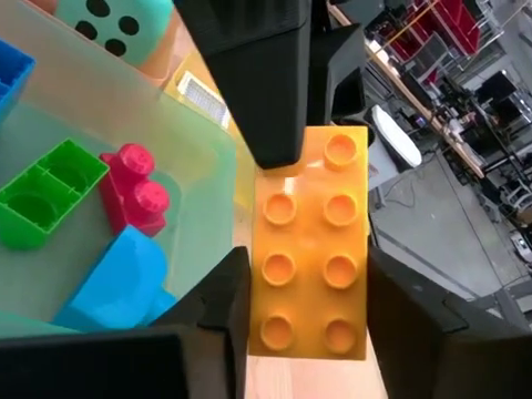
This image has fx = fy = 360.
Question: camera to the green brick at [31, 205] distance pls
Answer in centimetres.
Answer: 20.0 cm

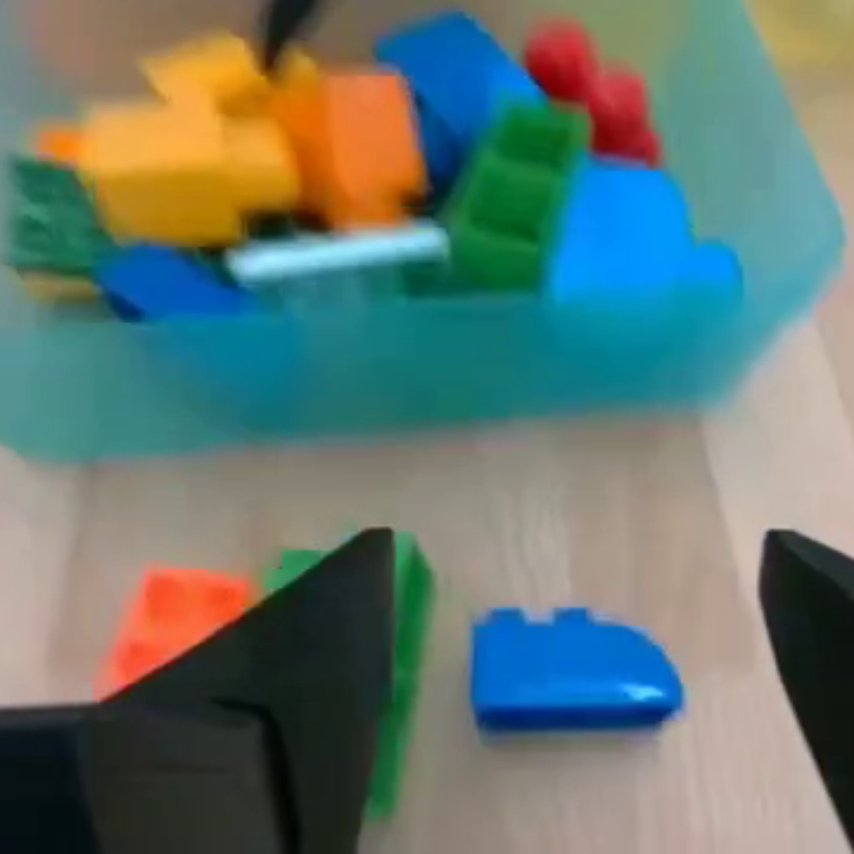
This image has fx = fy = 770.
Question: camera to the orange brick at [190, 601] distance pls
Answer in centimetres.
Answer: 18.7 cm

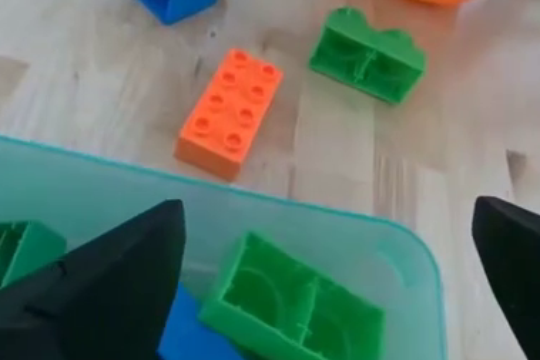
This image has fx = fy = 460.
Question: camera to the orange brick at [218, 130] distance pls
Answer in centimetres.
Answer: 21.7 cm

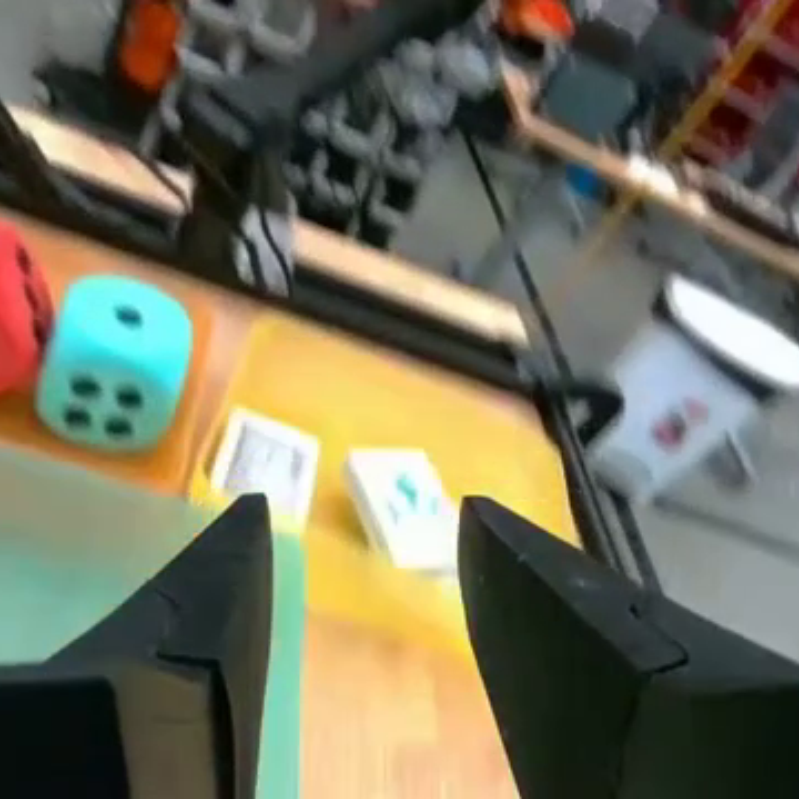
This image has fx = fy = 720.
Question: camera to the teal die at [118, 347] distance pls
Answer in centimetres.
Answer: 40.4 cm

